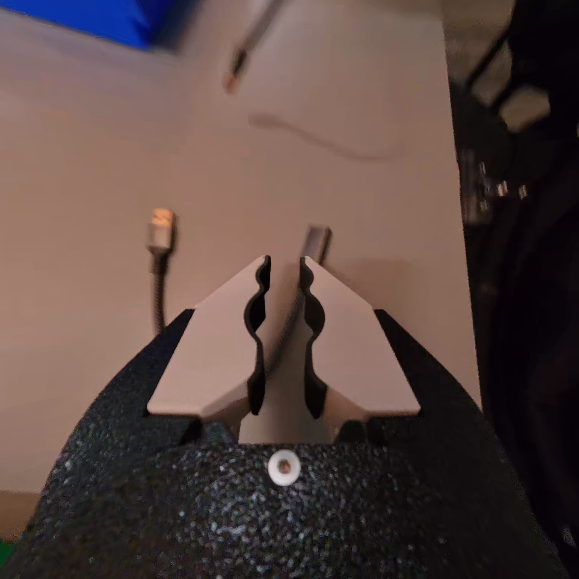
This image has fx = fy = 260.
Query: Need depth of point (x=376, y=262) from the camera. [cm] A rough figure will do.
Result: approx. 20 cm
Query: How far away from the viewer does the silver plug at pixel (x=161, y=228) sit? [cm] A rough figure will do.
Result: approx. 19 cm
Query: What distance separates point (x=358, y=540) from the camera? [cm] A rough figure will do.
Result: approx. 4 cm
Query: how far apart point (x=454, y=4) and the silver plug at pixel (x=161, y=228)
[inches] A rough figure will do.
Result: approx. 67 in
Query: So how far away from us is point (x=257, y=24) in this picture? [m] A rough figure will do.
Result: approx. 0.22 m
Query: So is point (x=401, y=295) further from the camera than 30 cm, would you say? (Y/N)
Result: N
